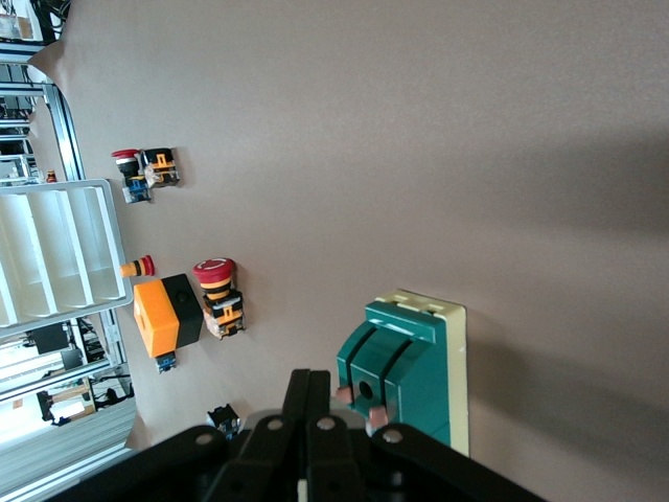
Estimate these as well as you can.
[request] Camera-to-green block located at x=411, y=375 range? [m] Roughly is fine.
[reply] 0.17 m
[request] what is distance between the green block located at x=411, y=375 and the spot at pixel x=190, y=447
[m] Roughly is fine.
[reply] 0.10 m
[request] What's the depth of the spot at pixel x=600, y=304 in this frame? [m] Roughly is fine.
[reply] 0.14 m
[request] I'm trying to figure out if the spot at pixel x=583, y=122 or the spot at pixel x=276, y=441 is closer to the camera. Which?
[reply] The spot at pixel x=276, y=441
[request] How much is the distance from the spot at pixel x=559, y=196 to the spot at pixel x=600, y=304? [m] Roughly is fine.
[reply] 0.04 m
